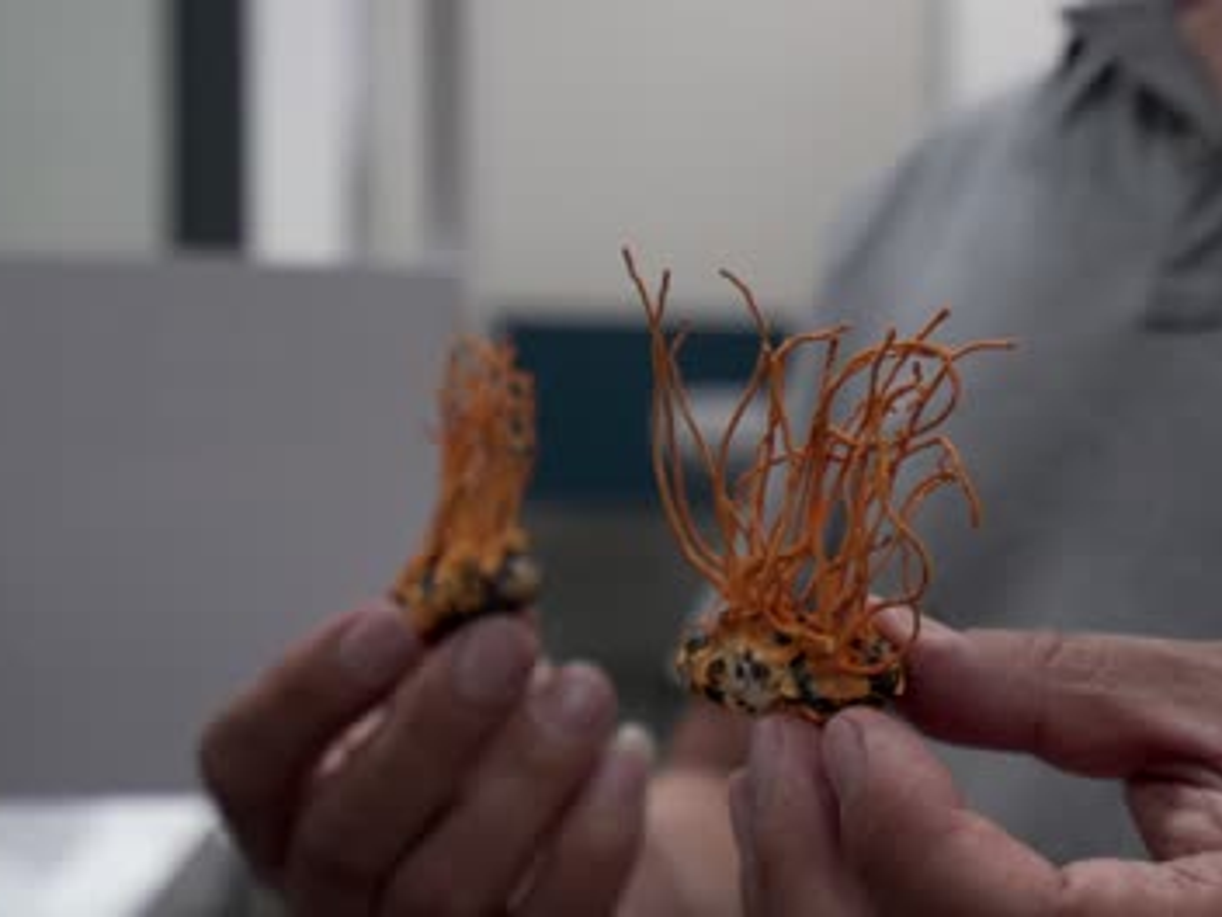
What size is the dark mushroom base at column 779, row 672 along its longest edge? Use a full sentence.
The span of the dark mushroom base at column 779, row 672 along its longest direction is 0.036 m.
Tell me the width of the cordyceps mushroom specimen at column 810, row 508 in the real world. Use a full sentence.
Edge to edge, the cordyceps mushroom specimen at column 810, row 508 spans 0.052 m.
